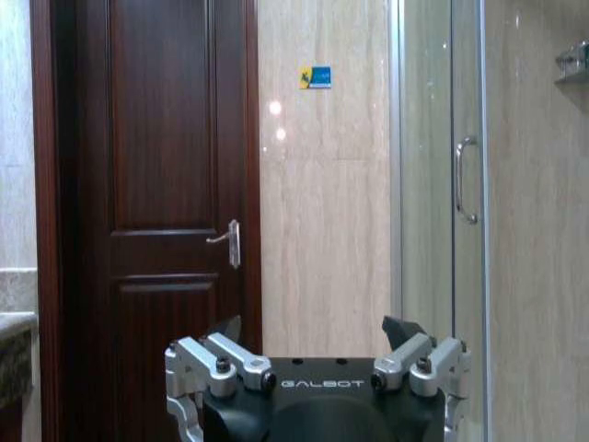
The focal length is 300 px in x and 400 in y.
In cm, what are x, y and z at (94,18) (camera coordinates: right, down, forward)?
(-82.2, -63.1, 119.9)

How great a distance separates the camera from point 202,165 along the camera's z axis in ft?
3.990

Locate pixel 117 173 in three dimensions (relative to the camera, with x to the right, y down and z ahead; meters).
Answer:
(-0.731, -0.162, 1.206)

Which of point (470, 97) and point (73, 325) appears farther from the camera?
point (73, 325)

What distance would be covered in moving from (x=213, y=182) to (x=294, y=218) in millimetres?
360

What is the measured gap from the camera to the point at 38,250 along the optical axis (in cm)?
109.3

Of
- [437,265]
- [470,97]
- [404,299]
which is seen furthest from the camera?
[404,299]

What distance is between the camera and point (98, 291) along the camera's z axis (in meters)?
1.207

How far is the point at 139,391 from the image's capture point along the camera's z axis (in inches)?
48.03

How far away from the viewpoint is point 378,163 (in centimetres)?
113.7

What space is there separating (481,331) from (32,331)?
1.441 metres

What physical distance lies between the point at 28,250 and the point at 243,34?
3.332 feet

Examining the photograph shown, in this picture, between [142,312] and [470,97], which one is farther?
[142,312]

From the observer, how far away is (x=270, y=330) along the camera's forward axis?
112.7cm

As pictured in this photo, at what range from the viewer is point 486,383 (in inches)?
26.54

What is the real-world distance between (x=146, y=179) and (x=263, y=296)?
599 millimetres

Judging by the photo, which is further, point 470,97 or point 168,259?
point 168,259

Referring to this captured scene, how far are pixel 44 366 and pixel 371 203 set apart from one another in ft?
4.272

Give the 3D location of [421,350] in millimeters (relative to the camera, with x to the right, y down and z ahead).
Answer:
(60, 45, 145)

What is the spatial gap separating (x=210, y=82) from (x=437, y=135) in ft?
2.867

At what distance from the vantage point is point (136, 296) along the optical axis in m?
1.210

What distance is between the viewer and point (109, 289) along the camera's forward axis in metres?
1.208

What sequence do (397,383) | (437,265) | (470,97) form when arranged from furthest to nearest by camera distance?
(437,265)
(470,97)
(397,383)
